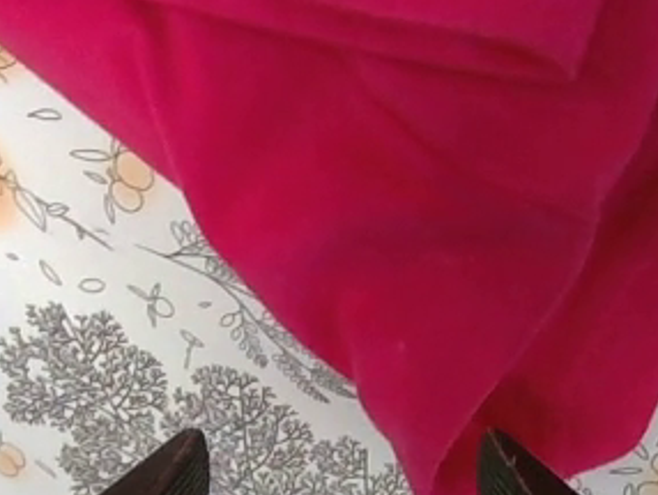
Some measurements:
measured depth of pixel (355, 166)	166 millimetres
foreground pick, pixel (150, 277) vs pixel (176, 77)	Pixel (176, 77)
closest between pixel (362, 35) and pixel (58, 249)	Pixel (362, 35)
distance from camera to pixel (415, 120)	157 millimetres
